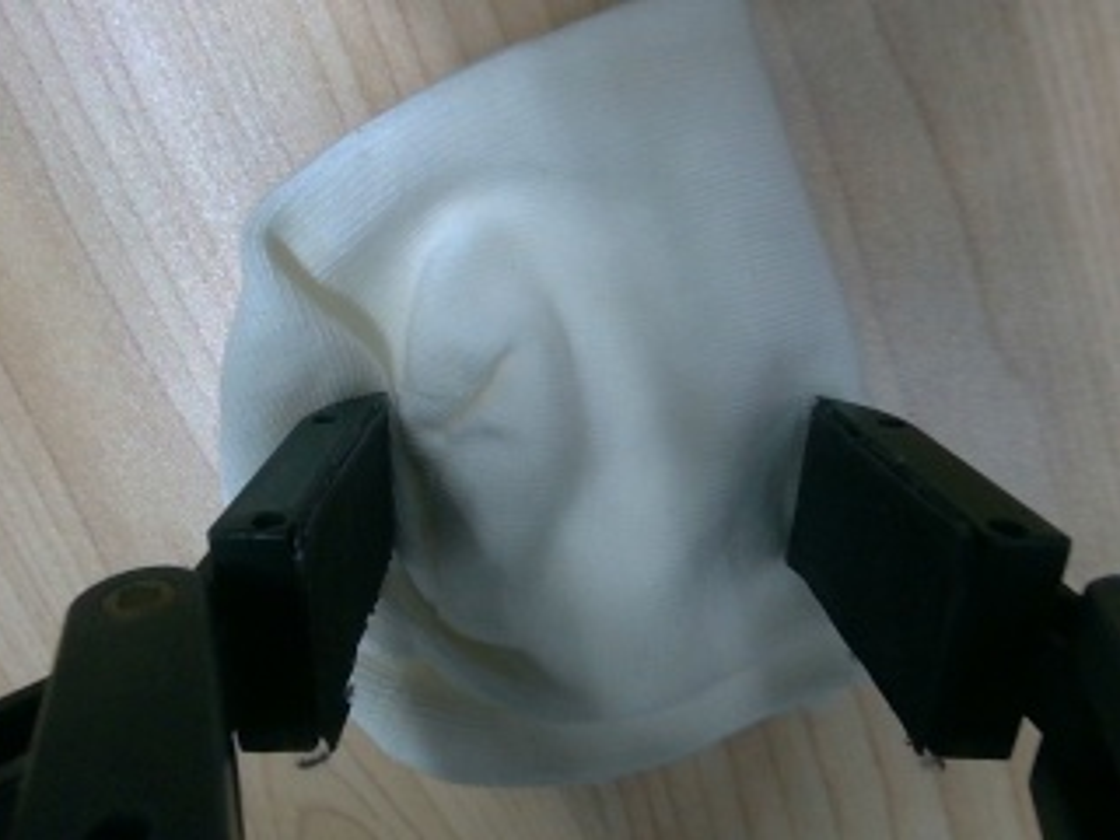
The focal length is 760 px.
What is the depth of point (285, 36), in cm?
10.2
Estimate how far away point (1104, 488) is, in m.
0.119
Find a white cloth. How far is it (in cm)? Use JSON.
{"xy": [551, 435], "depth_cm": 9.1}
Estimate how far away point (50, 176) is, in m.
0.105
